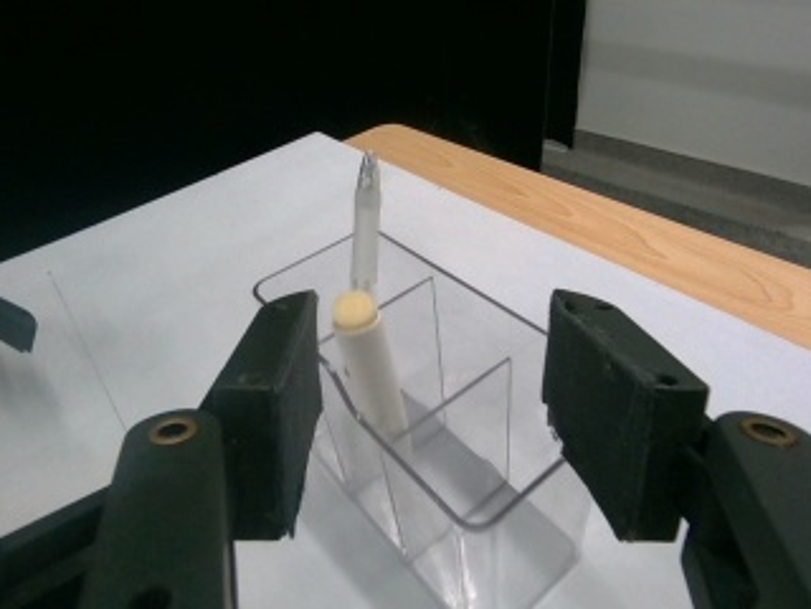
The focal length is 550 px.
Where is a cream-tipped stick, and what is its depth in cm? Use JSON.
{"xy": [356, 318], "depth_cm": 13.0}
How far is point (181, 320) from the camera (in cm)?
37.4
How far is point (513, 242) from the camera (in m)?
0.397
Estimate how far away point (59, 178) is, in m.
0.918
